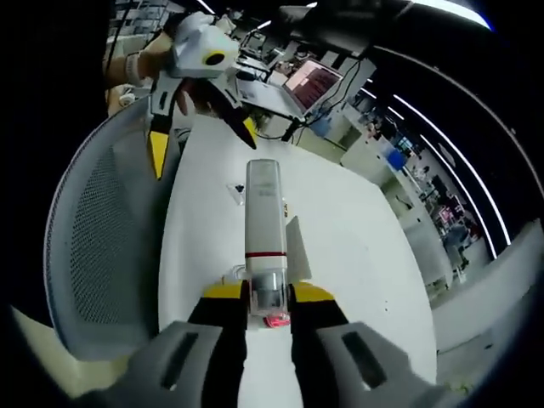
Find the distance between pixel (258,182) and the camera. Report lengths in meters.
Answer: The depth is 0.140 meters.
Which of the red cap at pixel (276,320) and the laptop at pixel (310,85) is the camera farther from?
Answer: The laptop is the farther one.
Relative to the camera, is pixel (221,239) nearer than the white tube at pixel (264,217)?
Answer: no
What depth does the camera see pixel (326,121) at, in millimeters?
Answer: About 3177 millimeters.
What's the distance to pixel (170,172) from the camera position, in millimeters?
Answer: Depth: 356 millimeters.
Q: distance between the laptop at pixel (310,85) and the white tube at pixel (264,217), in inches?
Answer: approx 27.5 inches
